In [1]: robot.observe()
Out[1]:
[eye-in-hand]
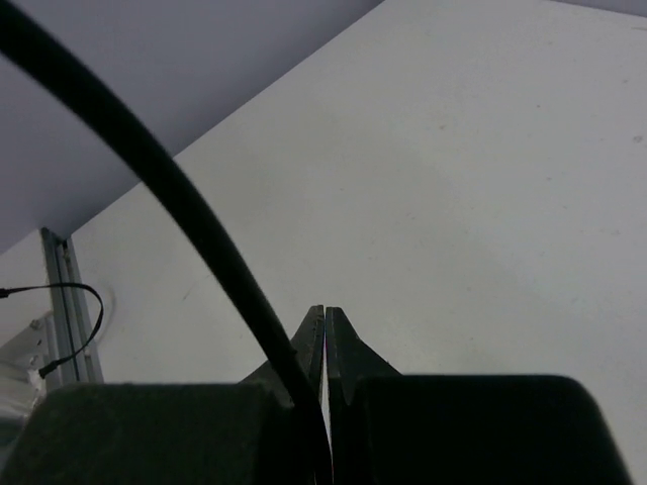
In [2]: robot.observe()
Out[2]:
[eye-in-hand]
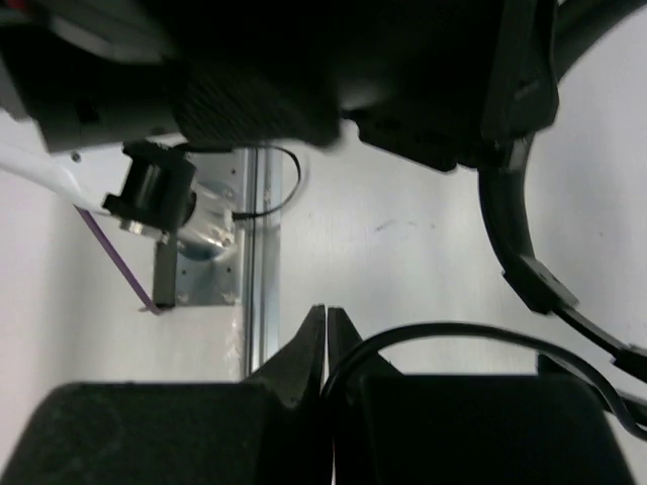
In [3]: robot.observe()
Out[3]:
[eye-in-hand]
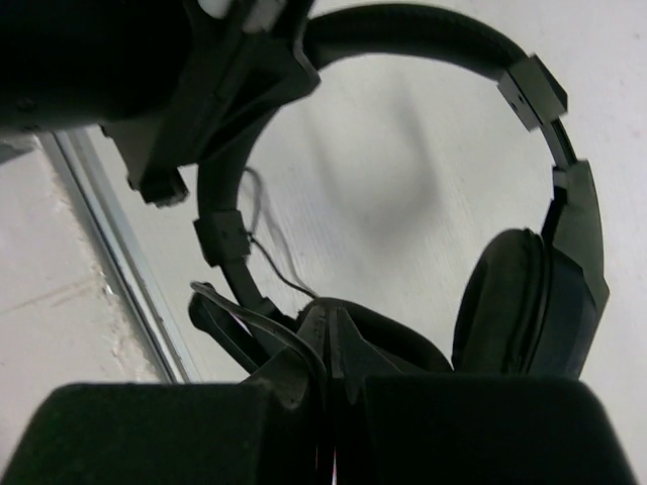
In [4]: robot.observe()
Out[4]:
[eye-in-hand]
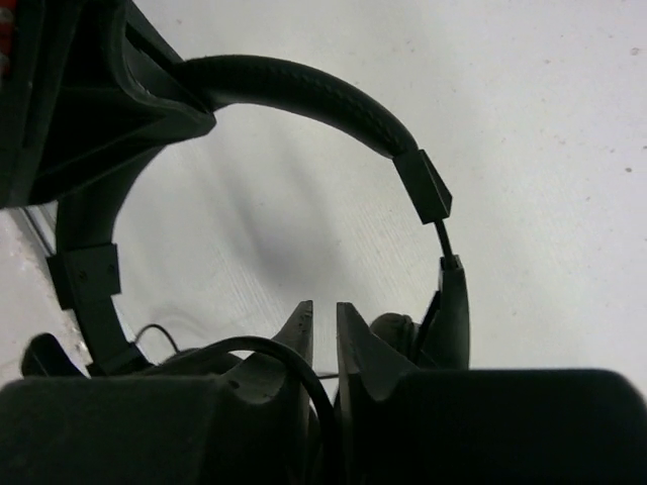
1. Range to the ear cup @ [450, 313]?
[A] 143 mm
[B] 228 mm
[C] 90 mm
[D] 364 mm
[A]
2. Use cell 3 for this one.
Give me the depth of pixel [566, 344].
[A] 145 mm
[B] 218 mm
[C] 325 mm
[A]
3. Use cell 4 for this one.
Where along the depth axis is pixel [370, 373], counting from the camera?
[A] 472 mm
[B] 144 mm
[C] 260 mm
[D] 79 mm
[D]
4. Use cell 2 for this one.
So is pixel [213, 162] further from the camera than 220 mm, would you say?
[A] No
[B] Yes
[B]
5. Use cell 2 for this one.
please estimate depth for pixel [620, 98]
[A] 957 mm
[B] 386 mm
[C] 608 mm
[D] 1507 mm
[B]
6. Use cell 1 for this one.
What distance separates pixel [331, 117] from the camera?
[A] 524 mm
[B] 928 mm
[A]
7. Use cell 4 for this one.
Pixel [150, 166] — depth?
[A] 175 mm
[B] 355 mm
[B]
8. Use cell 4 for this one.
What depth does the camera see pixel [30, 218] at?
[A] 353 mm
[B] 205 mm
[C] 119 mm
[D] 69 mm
[A]
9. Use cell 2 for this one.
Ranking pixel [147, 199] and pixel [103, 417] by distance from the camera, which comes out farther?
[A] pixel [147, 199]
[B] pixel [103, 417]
[A]
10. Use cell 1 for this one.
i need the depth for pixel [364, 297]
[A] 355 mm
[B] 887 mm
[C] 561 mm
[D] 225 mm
[A]
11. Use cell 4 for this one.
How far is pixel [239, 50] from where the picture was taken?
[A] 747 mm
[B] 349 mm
[B]
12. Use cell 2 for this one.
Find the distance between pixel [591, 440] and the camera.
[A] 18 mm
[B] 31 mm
[B]
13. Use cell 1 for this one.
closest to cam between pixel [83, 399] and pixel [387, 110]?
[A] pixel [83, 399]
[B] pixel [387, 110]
[A]
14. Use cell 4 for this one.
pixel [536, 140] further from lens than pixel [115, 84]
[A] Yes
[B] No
[A]
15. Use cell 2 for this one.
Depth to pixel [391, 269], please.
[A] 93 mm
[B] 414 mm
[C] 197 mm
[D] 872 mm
[B]
